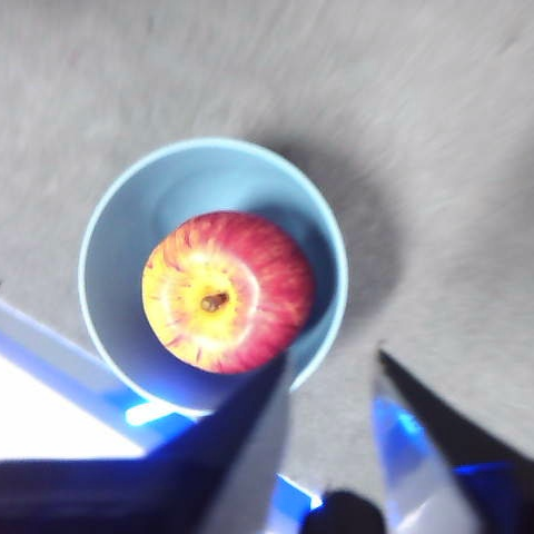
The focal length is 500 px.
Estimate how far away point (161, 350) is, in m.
0.25
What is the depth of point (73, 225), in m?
0.29
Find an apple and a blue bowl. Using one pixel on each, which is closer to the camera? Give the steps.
Apple: at (229, 280), depth ≈ 21.2 cm
Blue bowl: at (185, 180), depth ≈ 25.0 cm
Comparison: 21.2 < 25.0
Answer: apple
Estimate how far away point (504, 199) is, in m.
0.26
